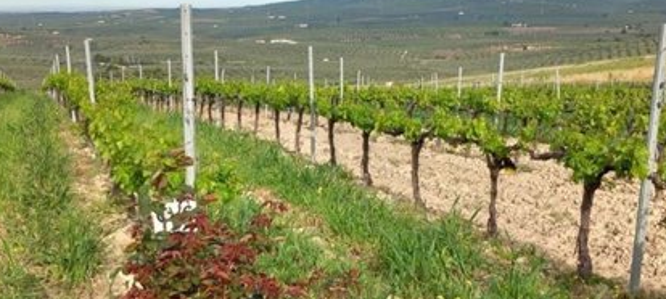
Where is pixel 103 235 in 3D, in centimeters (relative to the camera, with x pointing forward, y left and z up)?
(816, 249, -93)

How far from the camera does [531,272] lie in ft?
20.2

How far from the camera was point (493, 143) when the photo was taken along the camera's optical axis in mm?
9183

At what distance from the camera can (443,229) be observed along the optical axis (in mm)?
7297

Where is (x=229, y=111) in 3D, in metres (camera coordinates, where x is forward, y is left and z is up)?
(38.86, 5.33, 1.93)

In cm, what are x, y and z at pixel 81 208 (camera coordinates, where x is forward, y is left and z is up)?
(945, 316, -74)

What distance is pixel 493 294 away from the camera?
5.75m

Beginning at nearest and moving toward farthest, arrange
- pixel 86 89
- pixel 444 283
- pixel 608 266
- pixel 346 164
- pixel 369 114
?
pixel 444 283 < pixel 608 266 < pixel 369 114 < pixel 346 164 < pixel 86 89

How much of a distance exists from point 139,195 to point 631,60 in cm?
6277

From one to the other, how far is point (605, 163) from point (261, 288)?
16.3ft

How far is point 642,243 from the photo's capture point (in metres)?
6.67

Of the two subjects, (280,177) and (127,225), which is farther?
(280,177)

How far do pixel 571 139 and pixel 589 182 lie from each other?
0.49 metres

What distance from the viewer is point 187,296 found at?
10.9ft

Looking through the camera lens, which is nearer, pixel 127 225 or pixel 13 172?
pixel 127 225

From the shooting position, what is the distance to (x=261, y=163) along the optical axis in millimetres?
12465

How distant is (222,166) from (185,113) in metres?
0.58

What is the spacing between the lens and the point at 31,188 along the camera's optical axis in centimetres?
976

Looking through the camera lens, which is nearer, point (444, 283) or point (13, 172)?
point (444, 283)

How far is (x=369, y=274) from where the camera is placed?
6702 mm

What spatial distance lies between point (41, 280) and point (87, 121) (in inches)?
386

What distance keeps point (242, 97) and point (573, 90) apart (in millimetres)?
15816

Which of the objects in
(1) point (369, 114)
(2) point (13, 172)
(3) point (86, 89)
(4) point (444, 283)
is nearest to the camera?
(4) point (444, 283)
